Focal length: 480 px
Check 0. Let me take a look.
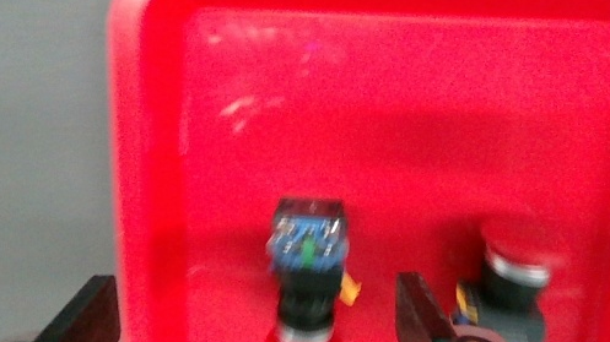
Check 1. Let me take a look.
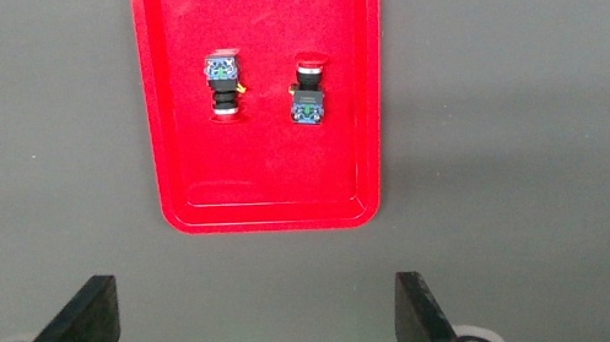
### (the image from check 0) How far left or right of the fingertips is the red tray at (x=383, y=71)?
0.056 m right, more or less.

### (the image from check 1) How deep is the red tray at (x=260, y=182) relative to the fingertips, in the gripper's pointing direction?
0.429 m from the fingertips.

